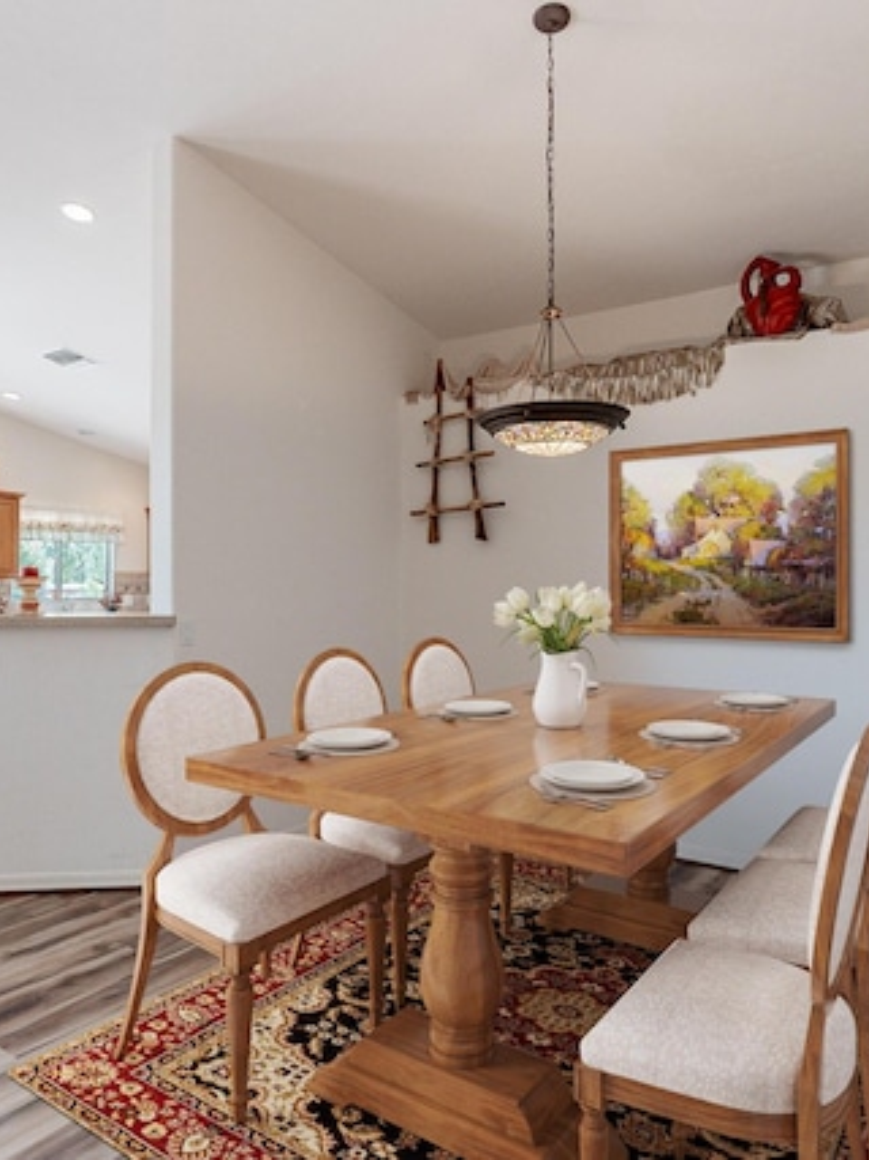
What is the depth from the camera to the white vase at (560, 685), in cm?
237.5
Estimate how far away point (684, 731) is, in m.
2.191
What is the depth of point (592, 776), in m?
1.693
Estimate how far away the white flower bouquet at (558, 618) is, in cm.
232.2
